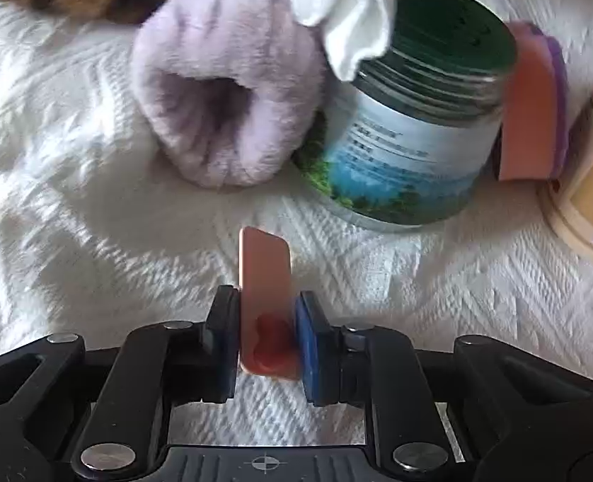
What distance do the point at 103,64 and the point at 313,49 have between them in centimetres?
8.3

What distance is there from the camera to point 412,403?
7.7 centimetres

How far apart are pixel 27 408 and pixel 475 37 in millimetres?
168

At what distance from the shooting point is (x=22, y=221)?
149 millimetres

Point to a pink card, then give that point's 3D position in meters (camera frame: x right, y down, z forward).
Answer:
(265, 295), at (-0.008, 0.014, 0.137)

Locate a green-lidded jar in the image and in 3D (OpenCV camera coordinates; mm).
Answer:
[410,118], at (37, -38, 162)

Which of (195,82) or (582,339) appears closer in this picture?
(195,82)

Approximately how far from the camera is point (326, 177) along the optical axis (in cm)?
18.6

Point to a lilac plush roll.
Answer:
(226, 90)

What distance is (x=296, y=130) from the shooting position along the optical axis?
0.172 m

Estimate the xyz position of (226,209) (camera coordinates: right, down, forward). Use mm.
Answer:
(-26, -11, 191)

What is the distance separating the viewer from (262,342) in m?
0.128

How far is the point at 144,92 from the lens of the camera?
16.7cm

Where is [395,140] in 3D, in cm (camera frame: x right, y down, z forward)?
(3.3, -3.3, 16.9)

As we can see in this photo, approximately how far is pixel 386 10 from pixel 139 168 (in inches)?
3.94

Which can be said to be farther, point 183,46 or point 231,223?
point 231,223

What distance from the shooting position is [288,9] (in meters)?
0.144

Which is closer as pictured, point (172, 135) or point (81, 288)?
point (81, 288)

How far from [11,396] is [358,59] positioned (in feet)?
0.393

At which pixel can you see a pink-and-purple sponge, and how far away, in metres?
[534,104], 0.196 metres

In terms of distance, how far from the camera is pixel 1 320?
0.133m
